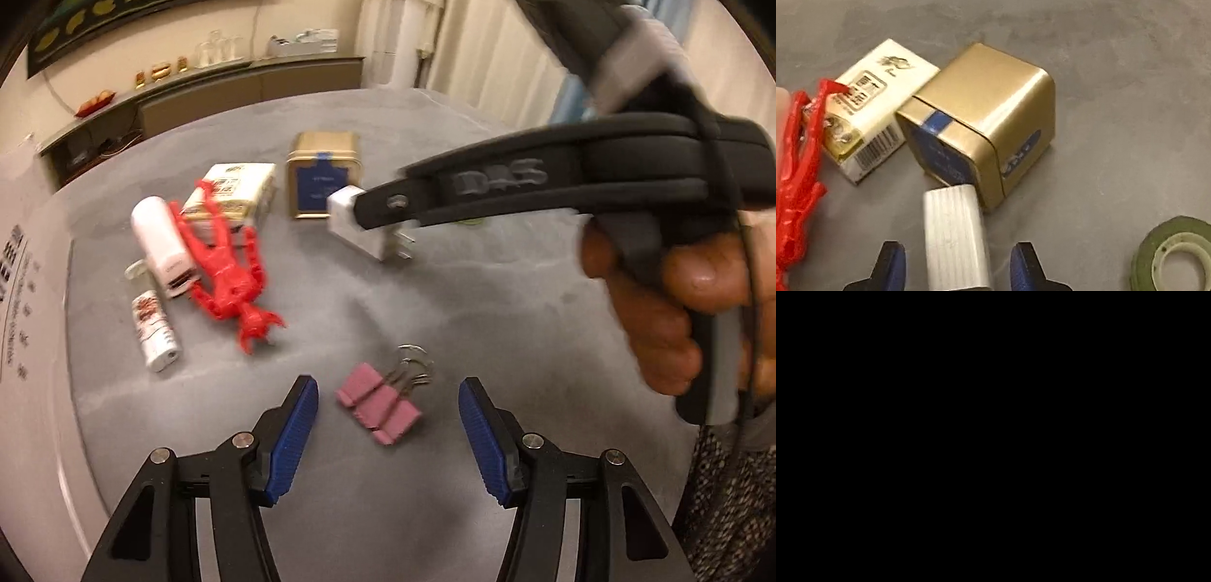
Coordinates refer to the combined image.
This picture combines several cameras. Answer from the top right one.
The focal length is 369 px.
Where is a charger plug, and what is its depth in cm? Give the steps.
Location: (959, 244)
Opposite edges: (927, 269), (988, 259)
Span in pixels = √((988 − 927)² + (269 − 259)²) = 62 px
True span ≈ 2.2 cm
Distance from the camera = focal length × true span ÷ span in pixels = 369 × 2.2 ÷ 62 = 13.1 cm
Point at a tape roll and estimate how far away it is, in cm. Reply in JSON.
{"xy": [1185, 279], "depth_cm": 12.8}
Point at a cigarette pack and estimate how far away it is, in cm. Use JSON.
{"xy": [874, 114], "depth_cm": 18.1}
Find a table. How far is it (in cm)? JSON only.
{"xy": [1135, 49], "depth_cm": 20.7}
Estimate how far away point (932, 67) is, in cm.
19.5
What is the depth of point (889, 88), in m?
0.189
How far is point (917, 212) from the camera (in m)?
0.175
